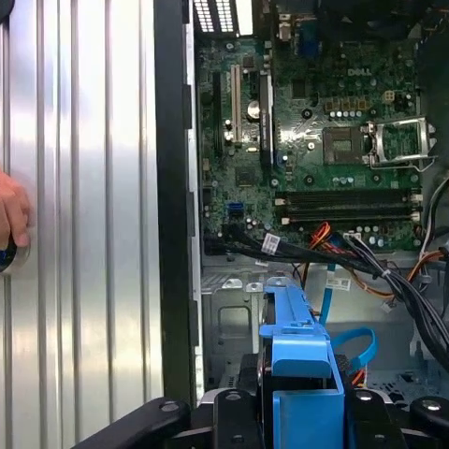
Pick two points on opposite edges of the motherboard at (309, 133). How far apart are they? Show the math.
Real span ~ 22.2 cm
Edge pixels: (307, 20), (311, 232)
Span in the image = sqrt((311 - 307)**2 + (232 - 20)**2) = 212 px
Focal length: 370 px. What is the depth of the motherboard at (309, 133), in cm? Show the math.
Depth = focal length * real span / span in the image = 370 * 22.2 / 212 = 38.7 cm
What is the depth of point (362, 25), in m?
0.349
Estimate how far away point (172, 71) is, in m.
0.256
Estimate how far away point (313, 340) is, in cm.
12.2
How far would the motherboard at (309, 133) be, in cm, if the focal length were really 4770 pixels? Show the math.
Depth = focal length * real span / span in the image = 4770 * 22.2 / 212 = 499.5 cm
